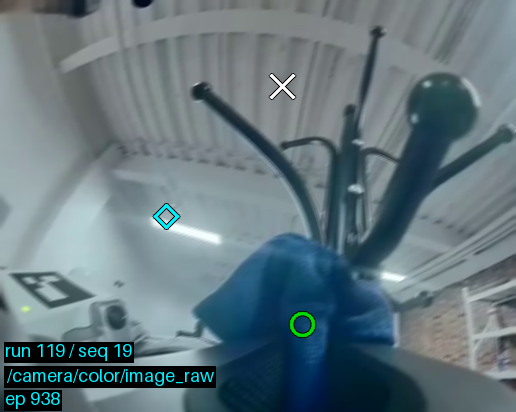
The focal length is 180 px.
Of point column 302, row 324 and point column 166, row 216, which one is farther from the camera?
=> point column 166, row 216
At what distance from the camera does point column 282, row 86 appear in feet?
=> 5 ft
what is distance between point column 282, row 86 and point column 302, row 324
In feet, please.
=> 6 ft
